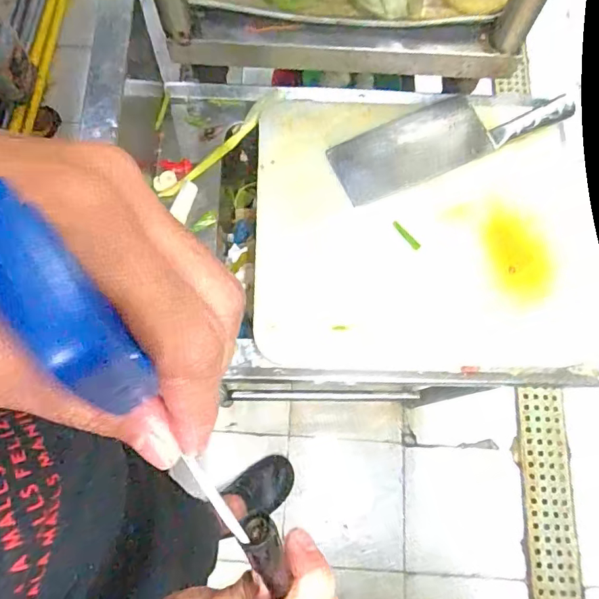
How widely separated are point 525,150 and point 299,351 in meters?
0.386

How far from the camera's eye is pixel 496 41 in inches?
22.41

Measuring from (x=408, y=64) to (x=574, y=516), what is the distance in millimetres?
1204

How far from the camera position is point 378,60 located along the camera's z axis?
0.600 metres

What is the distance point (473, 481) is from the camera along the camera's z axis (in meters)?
1.272

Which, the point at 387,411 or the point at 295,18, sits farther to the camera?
the point at 387,411

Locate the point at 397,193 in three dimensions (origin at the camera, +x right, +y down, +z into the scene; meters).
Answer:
(0.121, -0.132, 0.609)

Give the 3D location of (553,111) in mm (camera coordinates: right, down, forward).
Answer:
(321, -238, 621)

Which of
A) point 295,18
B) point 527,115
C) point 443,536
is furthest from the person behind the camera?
point 443,536

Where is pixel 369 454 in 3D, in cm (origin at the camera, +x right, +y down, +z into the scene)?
(18.5, 41.0, 129.6)

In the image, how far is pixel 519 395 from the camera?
4.348 ft

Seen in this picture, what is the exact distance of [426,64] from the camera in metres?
0.605

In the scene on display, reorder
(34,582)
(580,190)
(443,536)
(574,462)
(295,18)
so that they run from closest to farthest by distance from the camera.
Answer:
(34,582) → (295,18) → (580,190) → (443,536) → (574,462)

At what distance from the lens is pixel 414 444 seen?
1294 millimetres

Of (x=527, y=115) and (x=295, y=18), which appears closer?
(x=295, y=18)

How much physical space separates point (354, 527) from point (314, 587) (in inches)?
45.43

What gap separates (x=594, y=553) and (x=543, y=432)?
31.8 centimetres

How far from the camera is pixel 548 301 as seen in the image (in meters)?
0.584

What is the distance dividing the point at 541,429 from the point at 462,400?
223 millimetres

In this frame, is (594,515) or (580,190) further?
(594,515)

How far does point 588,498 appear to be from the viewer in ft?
4.313

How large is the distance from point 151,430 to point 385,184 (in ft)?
1.692

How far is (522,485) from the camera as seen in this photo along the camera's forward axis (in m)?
1.267
